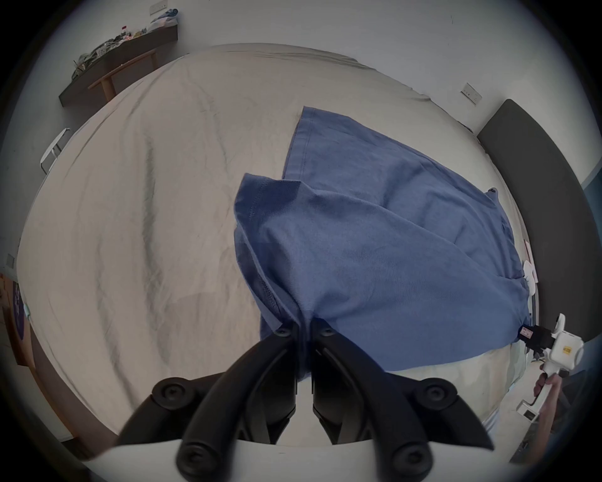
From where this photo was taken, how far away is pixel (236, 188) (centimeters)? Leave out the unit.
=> 20
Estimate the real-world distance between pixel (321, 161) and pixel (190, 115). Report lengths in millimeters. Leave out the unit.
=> 282
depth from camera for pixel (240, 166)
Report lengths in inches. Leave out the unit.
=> 8
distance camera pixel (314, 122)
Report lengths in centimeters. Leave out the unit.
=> 25
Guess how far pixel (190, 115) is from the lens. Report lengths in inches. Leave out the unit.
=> 10
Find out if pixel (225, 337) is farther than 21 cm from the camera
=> No.
